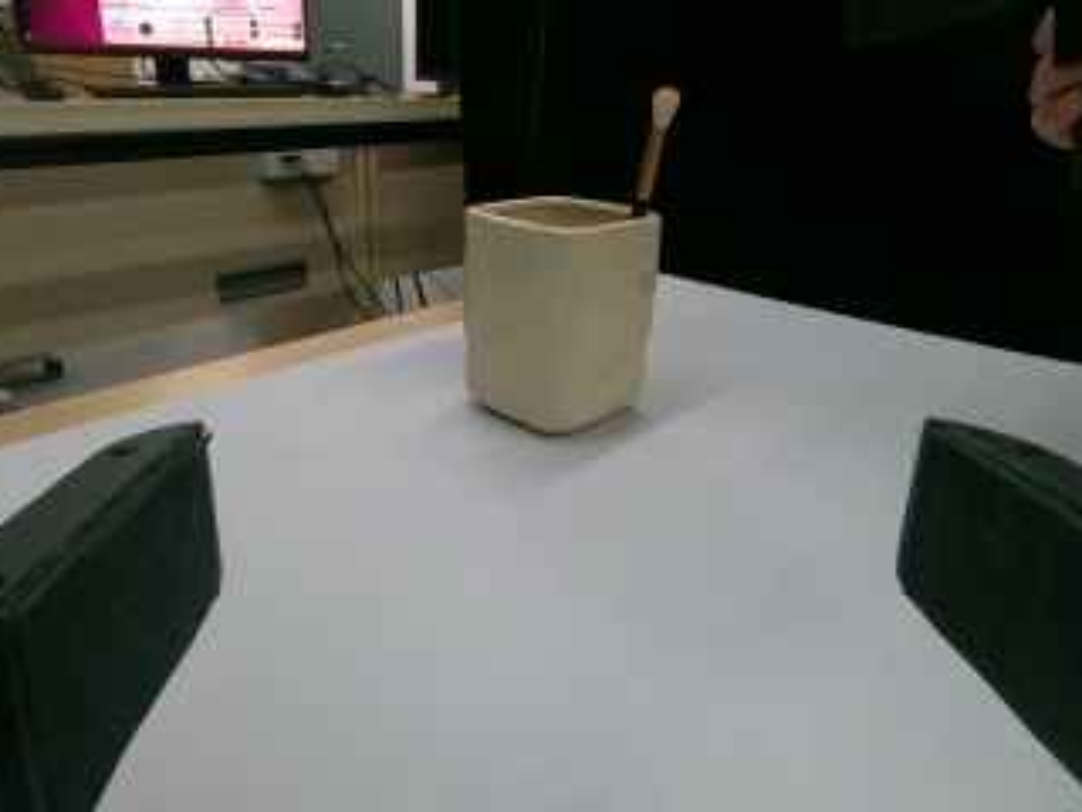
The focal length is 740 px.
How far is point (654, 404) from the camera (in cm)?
42.2
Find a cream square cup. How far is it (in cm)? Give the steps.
Pixel: (562, 312)
Opposite edges: (464, 314), (650, 314)
Span in the image = 650 - 464 = 186 px
Actual span ≈ 9.6 cm
Depth = focal length * actual span / span in the image = 740 * 9.6 / 186 = 38.2 cm
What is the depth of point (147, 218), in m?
1.353
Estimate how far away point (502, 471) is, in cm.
34.8
